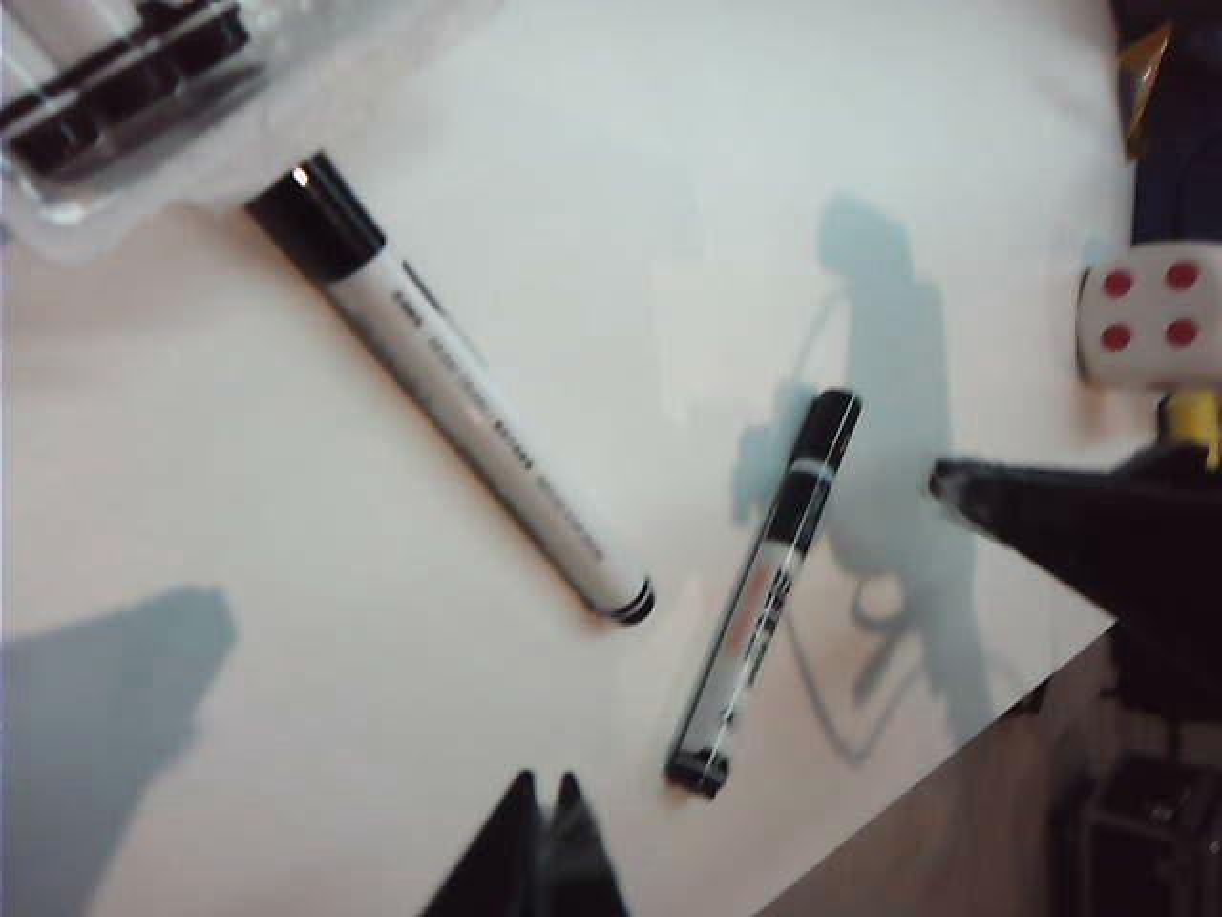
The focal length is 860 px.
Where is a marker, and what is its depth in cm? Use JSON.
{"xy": [697, 765], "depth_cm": 24.4}
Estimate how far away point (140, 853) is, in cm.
14.7
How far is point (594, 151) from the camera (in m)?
0.23
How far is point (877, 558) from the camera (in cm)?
36.1
